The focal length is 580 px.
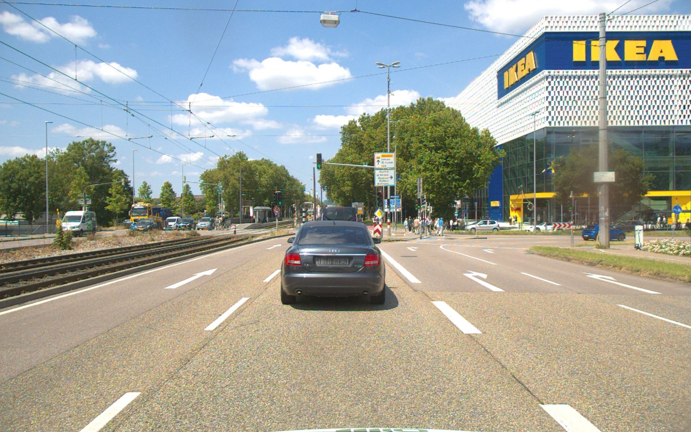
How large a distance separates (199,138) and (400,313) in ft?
75.1

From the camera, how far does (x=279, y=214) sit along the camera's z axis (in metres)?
50.4

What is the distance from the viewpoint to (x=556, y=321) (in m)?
8.65

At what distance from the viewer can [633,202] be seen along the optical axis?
7952 cm

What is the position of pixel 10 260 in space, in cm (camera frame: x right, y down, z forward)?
(-1282, 164, 2241)

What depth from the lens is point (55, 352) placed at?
6511 mm

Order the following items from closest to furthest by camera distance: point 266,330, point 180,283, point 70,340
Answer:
point 70,340, point 266,330, point 180,283

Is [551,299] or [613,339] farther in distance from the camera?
[551,299]

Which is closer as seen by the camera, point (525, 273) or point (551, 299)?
point (551, 299)

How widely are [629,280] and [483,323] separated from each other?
26.6 ft

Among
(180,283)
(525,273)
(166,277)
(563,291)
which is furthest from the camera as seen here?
(525,273)

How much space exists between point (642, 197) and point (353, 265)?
79.1 meters

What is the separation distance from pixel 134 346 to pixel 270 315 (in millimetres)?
2600

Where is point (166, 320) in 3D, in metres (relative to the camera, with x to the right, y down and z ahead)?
(-2.62, 1.46, 8.56)

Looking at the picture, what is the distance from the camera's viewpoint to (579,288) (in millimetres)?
12875

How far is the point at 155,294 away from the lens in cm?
1141

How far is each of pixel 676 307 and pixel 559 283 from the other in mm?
3532

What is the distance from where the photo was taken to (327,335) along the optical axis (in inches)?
294

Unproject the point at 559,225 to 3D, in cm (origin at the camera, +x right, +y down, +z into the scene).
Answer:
(2258, 100, 6124)

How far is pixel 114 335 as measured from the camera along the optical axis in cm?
745

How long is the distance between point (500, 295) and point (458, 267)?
610 cm

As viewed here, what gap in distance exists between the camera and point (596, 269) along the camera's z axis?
17.9m

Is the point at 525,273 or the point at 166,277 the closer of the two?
the point at 166,277
